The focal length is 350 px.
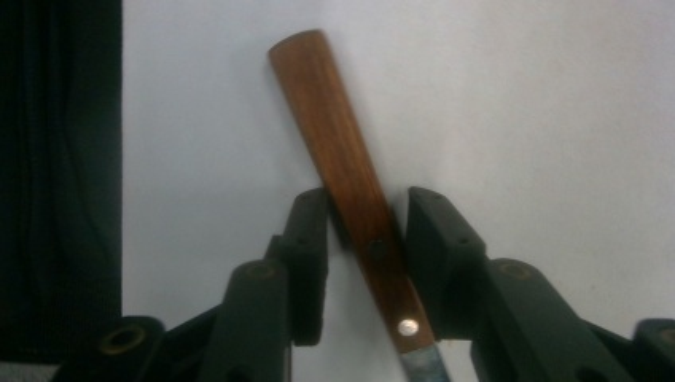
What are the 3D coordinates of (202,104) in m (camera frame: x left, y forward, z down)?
(0.040, 0.103, -0.026)

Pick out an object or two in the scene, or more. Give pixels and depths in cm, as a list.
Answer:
- knife [351, 191]: 9.4 cm

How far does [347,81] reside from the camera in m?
0.10

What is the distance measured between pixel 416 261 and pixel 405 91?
50 mm

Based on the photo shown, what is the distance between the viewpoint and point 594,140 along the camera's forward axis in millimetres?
105

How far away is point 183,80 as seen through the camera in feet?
0.33

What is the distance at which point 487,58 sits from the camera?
10.0 cm

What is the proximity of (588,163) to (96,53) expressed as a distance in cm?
15.1

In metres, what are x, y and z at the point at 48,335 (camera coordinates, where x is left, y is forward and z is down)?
(0.100, 0.119, 0.050)

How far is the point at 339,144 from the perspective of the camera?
9.9 cm

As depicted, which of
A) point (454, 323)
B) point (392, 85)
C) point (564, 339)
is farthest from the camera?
point (392, 85)

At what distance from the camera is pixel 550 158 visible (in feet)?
0.35

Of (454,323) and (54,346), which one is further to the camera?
(54,346)

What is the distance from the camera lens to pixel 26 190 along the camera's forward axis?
0.11 m

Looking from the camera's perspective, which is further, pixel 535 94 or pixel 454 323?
pixel 535 94

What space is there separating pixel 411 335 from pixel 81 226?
109 millimetres

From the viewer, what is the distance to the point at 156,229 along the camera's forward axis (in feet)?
0.36

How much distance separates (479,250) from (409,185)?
4.3cm
